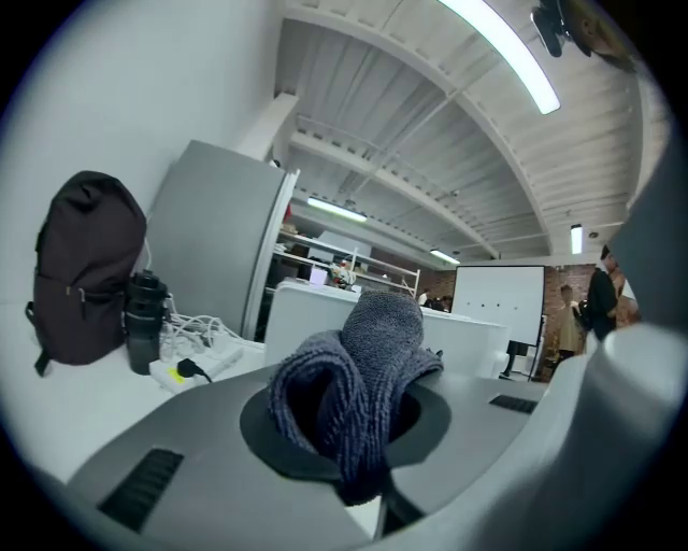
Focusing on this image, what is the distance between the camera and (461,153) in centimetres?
146.8

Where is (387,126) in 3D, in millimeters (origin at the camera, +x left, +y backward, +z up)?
(-540, -1475, 1711)

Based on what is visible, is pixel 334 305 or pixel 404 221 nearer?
pixel 334 305

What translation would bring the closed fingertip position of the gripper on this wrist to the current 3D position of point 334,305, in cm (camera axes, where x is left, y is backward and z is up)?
(1.3, -1.3, 2.9)

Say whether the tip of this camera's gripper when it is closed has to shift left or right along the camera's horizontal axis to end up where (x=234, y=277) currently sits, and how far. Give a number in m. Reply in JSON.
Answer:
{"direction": "left", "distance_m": 0.439}

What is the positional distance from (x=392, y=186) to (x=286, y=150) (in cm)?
164.9

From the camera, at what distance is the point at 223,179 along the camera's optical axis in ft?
1.770

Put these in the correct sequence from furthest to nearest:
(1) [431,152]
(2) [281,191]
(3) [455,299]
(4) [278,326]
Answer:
(3) [455,299]
(1) [431,152]
(2) [281,191]
(4) [278,326]

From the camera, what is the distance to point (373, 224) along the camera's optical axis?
13.079ft

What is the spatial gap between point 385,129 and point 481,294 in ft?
7.867

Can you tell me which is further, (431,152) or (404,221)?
(404,221)

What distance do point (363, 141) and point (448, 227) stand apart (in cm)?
275.1

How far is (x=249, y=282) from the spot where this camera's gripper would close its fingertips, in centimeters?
64.0

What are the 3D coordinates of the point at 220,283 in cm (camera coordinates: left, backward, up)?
(48.3, -56.6, -4.3)

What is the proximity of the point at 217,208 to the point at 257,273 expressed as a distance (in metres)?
0.322

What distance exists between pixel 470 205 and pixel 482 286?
157.9 centimetres

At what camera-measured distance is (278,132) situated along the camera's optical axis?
1229mm

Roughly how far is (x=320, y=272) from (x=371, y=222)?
201.2 cm

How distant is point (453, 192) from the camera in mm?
2186

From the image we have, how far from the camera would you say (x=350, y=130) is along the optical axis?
1653 millimetres

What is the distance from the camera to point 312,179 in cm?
286.6

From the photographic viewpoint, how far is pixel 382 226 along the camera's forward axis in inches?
159.92

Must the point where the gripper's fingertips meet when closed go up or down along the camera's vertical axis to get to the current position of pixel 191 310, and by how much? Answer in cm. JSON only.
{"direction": "down", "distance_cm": 9.8}

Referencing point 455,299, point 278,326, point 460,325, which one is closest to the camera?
point 278,326

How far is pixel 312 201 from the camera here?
2.819m

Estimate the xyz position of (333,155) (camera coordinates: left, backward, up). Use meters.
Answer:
(0.102, -1.953, 1.621)
